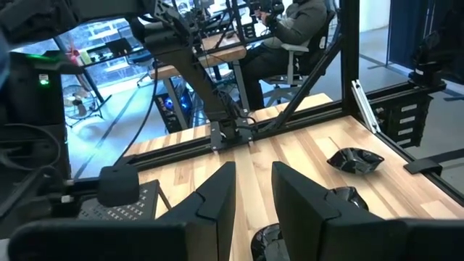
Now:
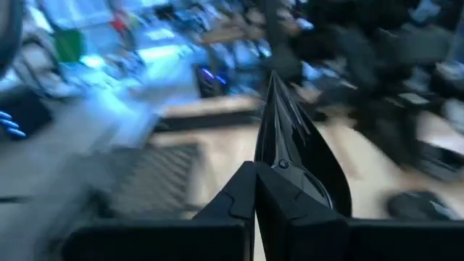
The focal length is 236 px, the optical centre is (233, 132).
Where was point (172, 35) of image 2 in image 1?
[130, 68]
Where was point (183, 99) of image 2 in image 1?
[148, 130]
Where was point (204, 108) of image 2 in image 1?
[164, 142]
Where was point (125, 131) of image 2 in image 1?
[92, 172]
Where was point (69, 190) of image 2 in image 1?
hidden
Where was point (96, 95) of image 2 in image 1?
hidden
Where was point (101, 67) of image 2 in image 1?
hidden
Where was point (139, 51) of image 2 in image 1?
[97, 88]
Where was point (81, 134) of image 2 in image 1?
hidden
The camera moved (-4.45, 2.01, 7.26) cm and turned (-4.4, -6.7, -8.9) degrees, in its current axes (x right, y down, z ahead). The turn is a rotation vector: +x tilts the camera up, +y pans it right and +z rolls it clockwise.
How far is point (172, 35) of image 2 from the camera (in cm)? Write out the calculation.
In image 1: (130, 68)
Lens distortion: small
Corrected for the turn = (130, 68) rotated by (4.4, 6.7, 8.9) degrees = (171, 38)
Disparity in y = 38 − 35 = 3 px, too small to triangulate
Depth ≈ 406.6 cm
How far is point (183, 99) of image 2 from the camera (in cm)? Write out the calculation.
In image 1: (148, 130)
Lens distortion: small
Corrected for the turn = (148, 130) rotated by (4.4, 6.7, 8.9) degrees = (180, 102)
Disparity in x = 180 − 183 = -3 px, too small to triangulate
Depth ≈ 301.0 cm
